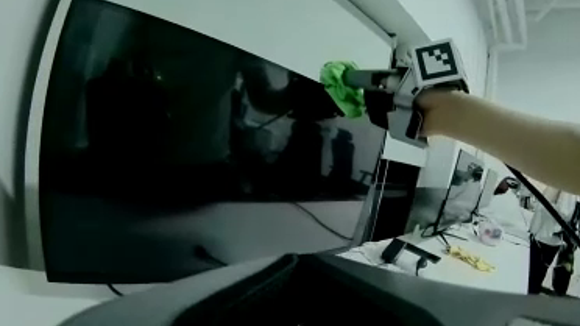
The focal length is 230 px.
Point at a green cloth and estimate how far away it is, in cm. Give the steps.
Pixel: (350, 99)
Edge pixels: (335, 61), (351, 118)
Apparent size = √((351 - 335)² + (118 - 61)²) = 59 px
True size ≈ 11.0 cm
Distance = focal length × true size / apparent size = 230 × 11.0 / 59 = 42.9 cm
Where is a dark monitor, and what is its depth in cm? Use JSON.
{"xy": [186, 155], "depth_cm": 29.6}
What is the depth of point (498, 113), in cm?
25.8
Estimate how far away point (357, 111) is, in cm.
43.5
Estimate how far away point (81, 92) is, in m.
0.206
